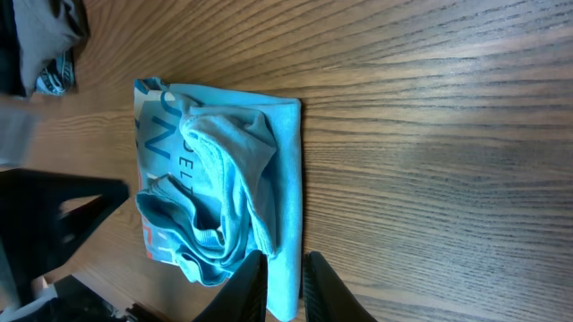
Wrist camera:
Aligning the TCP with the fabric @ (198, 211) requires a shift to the left.
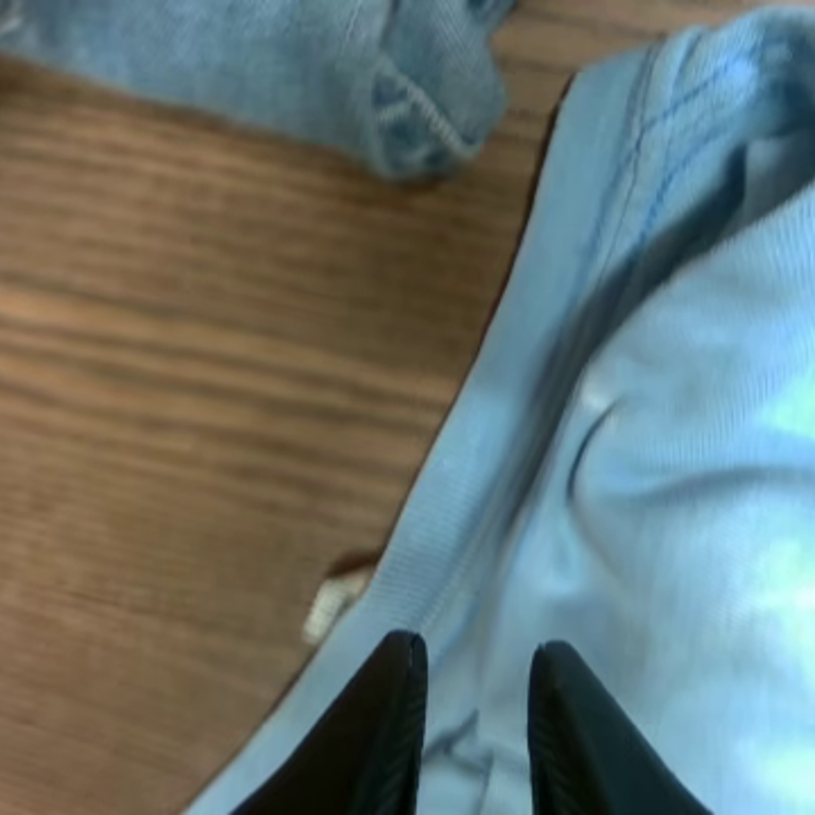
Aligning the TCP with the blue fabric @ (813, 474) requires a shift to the right.
